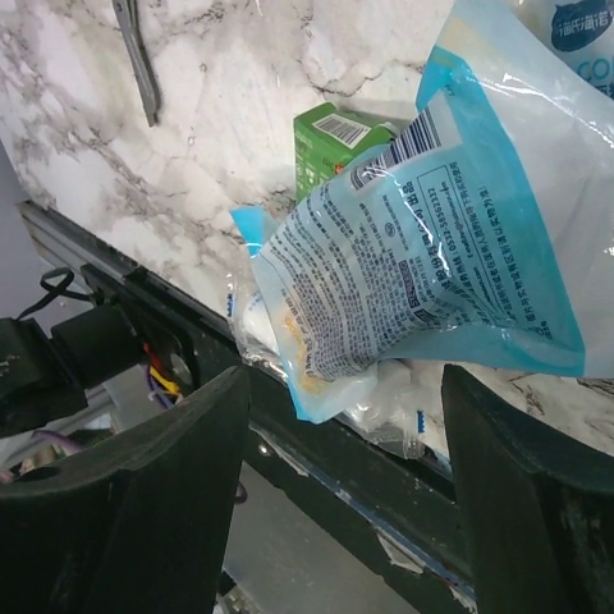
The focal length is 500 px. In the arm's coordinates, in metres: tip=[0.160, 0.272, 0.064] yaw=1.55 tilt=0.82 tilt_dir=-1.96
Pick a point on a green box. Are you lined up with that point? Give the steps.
Green box: pixel (329, 134)
Where the gripper would land if lowered straight down: (358, 366)
Offset right in the image ≈ -0.035 m
Offset up in the image ≈ 0.057 m
Image right, in the arm's axes = (cos(yaw), sin(yaw)) = (cos(1.55), sin(1.55)) = (0.021, 1.000)
Image up, in the arm's axes = (-sin(yaw), cos(yaw)) = (-1.000, 0.021)
Move = offset right × image right + offset up × image up = -0.035 × (0.021, 1.000) + 0.057 × (-1.000, 0.021) = (-0.058, -0.034) m
Goal = tip + move = (0.160, 0.272) + (-0.058, -0.034) = (0.102, 0.238) m
Length of the move = √((-0.058)² + (-0.034)²) = 0.067 m
Lined up (within 0.02 m)? 0.067 ≥ 0.02, so no
